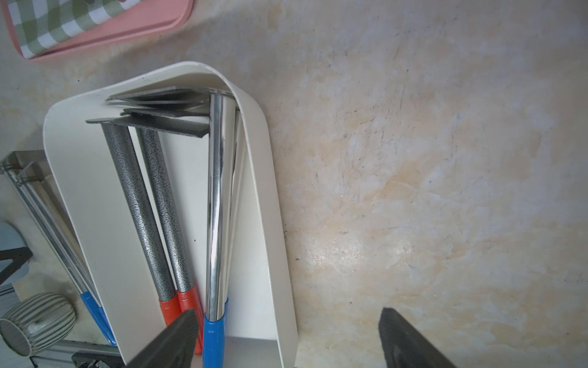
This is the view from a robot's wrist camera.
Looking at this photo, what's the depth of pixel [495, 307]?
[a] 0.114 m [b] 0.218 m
[b]
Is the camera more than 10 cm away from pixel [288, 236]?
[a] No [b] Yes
[b]
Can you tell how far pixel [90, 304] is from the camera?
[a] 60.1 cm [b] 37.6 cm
[b]
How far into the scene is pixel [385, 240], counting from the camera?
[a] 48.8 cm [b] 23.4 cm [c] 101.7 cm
[b]
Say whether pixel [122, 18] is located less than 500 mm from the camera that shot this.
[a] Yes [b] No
[a]
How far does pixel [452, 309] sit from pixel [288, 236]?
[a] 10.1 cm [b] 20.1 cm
[b]
